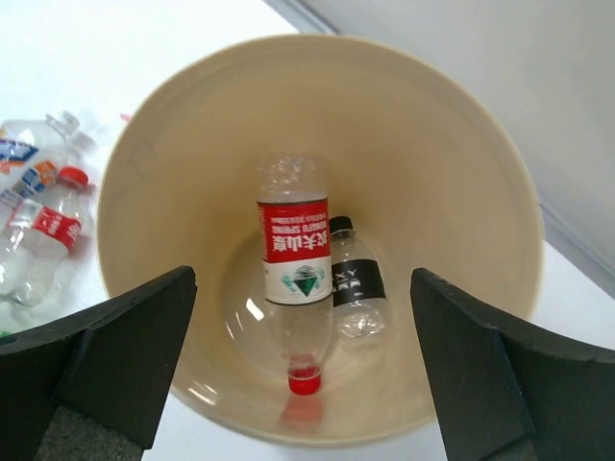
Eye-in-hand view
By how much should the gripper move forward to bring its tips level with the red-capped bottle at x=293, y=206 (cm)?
12.4 cm.
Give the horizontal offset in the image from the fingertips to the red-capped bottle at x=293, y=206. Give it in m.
0.013 m left.
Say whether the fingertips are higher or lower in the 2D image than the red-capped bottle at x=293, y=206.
Lower.
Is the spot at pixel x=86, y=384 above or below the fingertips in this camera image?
Below.
